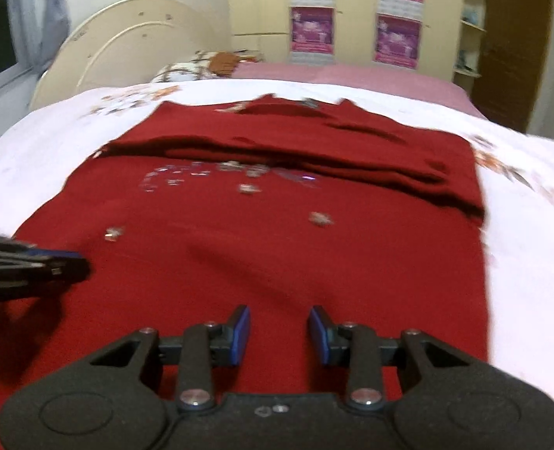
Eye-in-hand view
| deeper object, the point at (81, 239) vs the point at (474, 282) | the point at (81, 239) |
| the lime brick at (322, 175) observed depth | not visible |
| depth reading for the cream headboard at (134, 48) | 134.3 centimeters |
